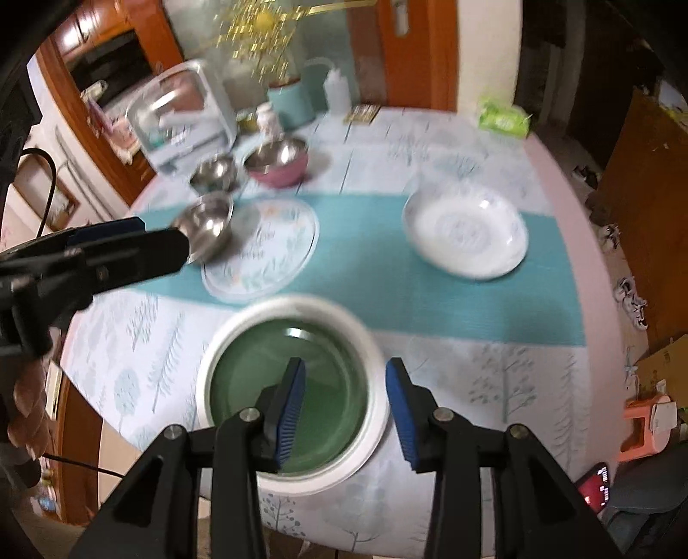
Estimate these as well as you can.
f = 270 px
Operator: the camera and the point at (169,332) less than 7 inches apart?
A. Yes
B. No
Robot: B
Operator: the camera and the point at (205,386) less than 5 inches apart?
A. No
B. Yes
Robot: A
Operator: the camera and the point at (270,258) less than 20 inches apart?
A. No
B. Yes
Robot: B
Operator: the camera and the point at (425,216) less than 30 inches apart?
A. No
B. Yes
Robot: B
